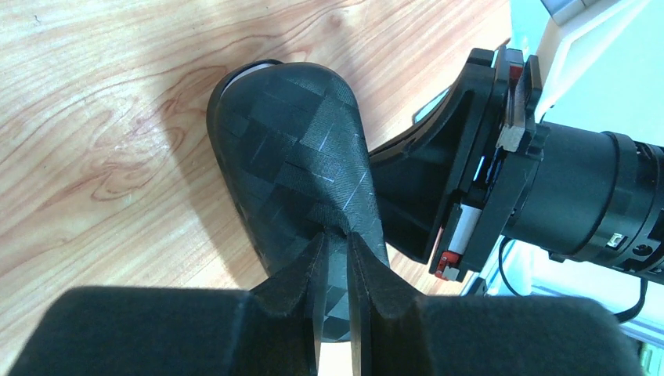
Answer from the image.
Which is the far one, point 517,317 or point 322,215? Answer: point 322,215
How far off is point 34,60 from whoever took this picture? Answer: 0.117 meters
camera to point 290,252 distance pls Answer: 0.154 meters
What distance separates point 509,92 from the camera? Answer: 0.128 meters
Are the camera and point 529,278 separated by more than 1.4 meters? (Y/N) Answer: N
